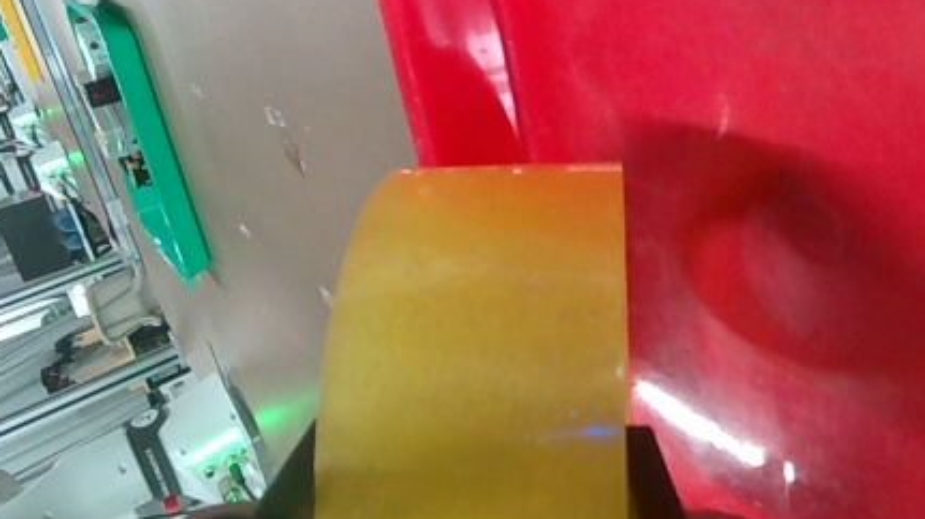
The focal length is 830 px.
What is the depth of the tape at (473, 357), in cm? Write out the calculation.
Real size ≈ 4.8 cm
Opposite edges: (320, 421), (625, 421)
Size in the image = 625 - 320 = 305 px
Depth = focal length * real size / size in the image = 830 * 4.8 / 305 = 13.1 cm
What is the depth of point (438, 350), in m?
0.132
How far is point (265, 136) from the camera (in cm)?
54.8
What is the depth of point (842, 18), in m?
0.156
